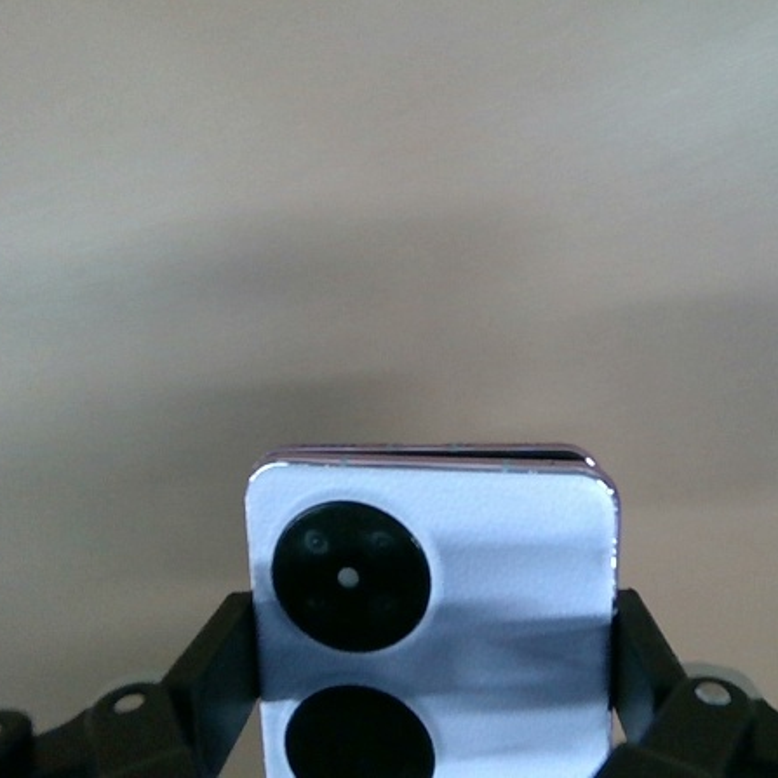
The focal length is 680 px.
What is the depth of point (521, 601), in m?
0.13
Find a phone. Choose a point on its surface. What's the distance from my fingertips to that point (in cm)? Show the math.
Where the fingertips would meet: pixel (435, 608), depth: about 16.4 cm
Phone: pixel (434, 585), depth: about 12.9 cm
Forward = object depth - fingertip depth = 12.9 - 16.4 = -3.5 cm
Right of the fingertips: about 0.2 cm
Down from the fingertips: about -1.7 cm
Total distance = sqrt(forward^2 + right^2 + down^2) = sqrt((-3.5)^2 + 0.2^2 + (-1.7)^2) = 3.9 cm
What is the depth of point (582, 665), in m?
0.13
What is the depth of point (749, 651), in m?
0.31
